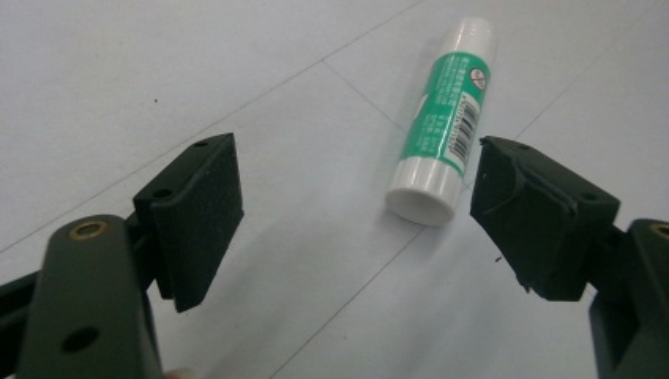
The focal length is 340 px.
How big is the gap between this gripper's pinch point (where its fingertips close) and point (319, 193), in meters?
0.031

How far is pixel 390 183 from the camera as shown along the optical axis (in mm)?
122

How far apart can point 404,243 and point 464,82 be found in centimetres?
6.7

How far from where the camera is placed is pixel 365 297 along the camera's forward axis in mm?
119

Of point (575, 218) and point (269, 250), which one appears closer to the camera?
point (575, 218)

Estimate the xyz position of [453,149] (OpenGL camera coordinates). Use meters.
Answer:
(0.042, 0.014, -0.120)

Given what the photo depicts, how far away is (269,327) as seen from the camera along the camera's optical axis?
11.2 cm

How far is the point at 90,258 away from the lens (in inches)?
2.42

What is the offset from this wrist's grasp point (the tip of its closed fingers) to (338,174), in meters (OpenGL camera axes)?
(-0.003, 0.002, -0.033)

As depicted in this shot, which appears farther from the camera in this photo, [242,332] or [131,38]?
[131,38]

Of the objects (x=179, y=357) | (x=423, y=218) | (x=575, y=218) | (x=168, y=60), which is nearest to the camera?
(x=575, y=218)

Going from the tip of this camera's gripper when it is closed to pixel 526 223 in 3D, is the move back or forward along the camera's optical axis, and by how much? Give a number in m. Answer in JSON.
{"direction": "back", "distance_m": 0.027}

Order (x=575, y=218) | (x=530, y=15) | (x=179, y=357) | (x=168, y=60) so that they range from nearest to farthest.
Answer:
(x=575, y=218)
(x=179, y=357)
(x=168, y=60)
(x=530, y=15)

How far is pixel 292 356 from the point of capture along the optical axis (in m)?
0.109

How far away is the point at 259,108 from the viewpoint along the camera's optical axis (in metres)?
0.154

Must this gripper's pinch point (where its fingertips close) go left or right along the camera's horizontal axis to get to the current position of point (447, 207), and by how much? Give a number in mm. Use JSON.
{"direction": "right", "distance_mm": 33}

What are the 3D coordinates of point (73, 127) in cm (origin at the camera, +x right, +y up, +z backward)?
(-10.9, 2.6, -14.2)

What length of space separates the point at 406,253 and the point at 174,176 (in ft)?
0.276

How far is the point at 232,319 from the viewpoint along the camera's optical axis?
113 millimetres

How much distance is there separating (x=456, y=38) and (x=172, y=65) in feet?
0.428

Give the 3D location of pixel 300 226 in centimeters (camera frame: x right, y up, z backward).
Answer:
(-1.3, -1.4, -12.9)

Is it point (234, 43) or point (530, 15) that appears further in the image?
point (530, 15)

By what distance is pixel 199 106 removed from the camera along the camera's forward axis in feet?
0.497

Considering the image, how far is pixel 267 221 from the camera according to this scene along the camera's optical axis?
12.9 cm

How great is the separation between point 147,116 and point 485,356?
0.161m

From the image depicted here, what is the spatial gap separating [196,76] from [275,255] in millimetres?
95

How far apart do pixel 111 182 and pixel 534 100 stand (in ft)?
0.629
